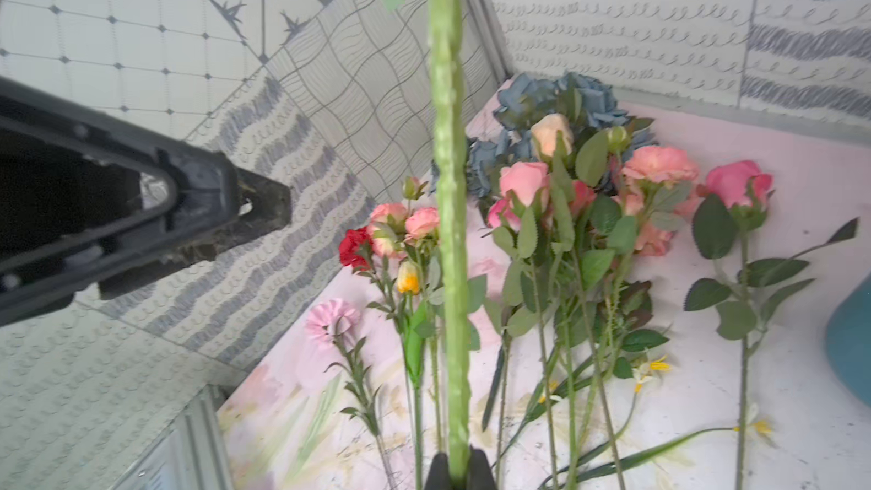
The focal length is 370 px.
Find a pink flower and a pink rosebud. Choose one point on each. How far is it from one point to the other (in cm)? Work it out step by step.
Pink flower: at (728, 180), depth: about 34.2 cm
Pink rosebud: at (525, 178), depth: about 39.3 cm
Offset in the image plane: about 17.8 cm
Depth offset = 39.3 - 34.2 = 5.1 cm
Distance = sqrt(offset in the image plane^2 + depth offset^2) = sqrt(17.8^2 + 5.1^2) = 18.5 cm
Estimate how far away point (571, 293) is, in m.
0.376
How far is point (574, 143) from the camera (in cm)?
41.6
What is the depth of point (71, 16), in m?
0.357
